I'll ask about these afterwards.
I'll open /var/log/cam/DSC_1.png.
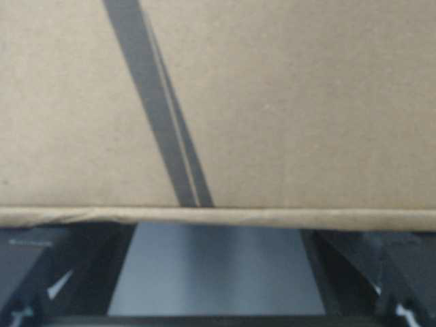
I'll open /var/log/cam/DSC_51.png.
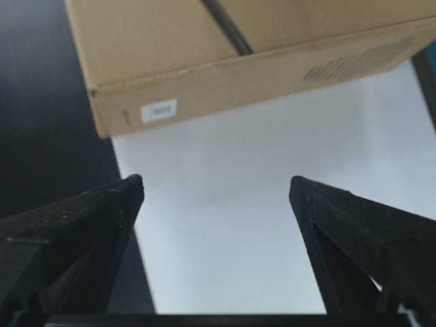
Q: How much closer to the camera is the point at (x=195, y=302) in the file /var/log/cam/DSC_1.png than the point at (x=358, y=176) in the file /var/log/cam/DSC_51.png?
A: 3.7 inches
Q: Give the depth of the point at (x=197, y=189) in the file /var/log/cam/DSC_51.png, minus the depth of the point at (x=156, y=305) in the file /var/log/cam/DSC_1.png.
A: 2.9 inches
